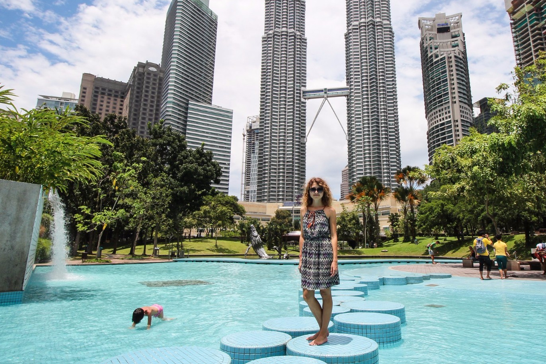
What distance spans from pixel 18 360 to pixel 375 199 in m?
44.9

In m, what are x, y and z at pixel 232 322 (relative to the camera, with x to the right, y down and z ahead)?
(-0.80, 2.94, 7.84)

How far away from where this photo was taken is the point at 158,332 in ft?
22.6

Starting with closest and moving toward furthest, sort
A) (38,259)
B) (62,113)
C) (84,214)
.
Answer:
(62,113) → (38,259) → (84,214)

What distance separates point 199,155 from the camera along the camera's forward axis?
41.9 metres

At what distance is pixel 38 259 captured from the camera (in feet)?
68.3

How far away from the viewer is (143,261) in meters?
26.9

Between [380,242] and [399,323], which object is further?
[380,242]

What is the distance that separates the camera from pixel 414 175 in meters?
47.6

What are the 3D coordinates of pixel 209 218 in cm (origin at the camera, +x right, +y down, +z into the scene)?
(-754, 442, 4556)

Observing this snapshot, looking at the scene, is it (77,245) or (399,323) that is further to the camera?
(77,245)

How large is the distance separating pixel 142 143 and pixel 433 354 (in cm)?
3539

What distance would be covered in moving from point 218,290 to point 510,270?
14.4m

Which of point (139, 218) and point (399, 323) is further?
point (139, 218)

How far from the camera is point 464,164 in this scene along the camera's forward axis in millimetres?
22850

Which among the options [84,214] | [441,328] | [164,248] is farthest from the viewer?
[164,248]

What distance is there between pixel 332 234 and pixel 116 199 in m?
25.7

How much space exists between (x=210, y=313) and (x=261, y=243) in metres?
28.0

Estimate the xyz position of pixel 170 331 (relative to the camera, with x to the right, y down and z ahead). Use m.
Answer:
(-1.83, 2.72, 6.98)

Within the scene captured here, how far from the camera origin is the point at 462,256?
1294 inches

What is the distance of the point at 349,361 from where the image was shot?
384 cm

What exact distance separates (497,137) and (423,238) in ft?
129

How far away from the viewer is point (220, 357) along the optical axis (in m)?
3.89
